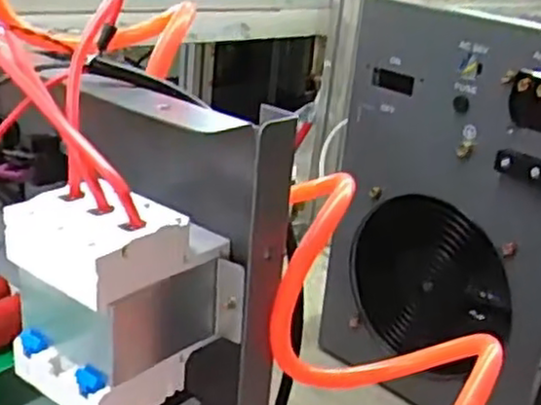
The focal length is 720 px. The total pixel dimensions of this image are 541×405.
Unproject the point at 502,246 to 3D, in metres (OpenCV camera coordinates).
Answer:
(0.224, 0.043, 0.686)

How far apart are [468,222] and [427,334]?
137 mm

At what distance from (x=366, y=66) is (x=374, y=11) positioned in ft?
0.19

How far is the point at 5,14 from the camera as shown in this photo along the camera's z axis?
1.117ft

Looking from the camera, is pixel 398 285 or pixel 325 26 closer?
pixel 398 285

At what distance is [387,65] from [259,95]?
996 millimetres

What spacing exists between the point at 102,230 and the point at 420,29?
0.54 meters

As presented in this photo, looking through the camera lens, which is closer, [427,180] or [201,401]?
[201,401]

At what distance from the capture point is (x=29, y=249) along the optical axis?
0.867 ft

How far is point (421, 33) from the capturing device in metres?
0.72

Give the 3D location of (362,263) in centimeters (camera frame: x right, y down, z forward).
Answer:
(10.6, 7.0, 82.8)

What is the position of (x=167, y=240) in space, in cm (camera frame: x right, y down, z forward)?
(-3.7, 1.4, 26.2)

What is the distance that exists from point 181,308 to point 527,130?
459mm

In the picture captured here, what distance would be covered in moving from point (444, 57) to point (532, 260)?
21.3 centimetres

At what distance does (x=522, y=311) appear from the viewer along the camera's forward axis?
677 mm

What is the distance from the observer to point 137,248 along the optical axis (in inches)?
9.92

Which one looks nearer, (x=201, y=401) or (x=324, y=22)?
(x=201, y=401)

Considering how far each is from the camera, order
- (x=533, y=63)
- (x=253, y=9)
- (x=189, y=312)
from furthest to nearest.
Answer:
(x=253, y=9) → (x=533, y=63) → (x=189, y=312)

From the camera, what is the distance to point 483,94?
2.215 feet

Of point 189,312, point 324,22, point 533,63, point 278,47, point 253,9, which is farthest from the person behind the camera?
point 278,47

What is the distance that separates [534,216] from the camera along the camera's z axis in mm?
655

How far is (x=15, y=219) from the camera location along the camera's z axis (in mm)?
268

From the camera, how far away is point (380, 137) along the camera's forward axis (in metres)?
0.78
